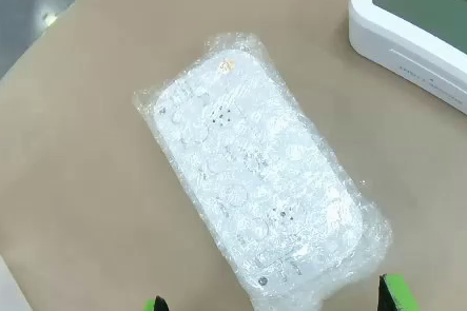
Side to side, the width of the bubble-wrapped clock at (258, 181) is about 76 mm.
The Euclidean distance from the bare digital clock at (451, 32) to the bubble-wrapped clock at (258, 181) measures 147 mm.
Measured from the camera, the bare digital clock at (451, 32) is 195 mm away.
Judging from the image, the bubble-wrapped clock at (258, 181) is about 151 mm long.
